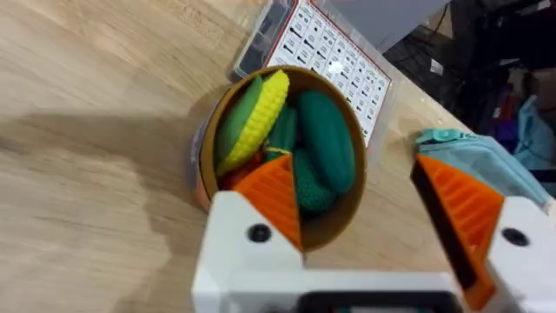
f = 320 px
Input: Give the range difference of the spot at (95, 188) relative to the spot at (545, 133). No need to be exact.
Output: -140 centimetres
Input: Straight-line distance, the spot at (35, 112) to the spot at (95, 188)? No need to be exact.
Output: 7 centimetres
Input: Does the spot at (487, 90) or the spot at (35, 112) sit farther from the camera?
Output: The spot at (487, 90)
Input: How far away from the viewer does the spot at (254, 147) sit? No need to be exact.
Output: 22 centimetres
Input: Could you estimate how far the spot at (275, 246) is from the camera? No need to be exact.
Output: 11 centimetres
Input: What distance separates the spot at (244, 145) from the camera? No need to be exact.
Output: 22 centimetres
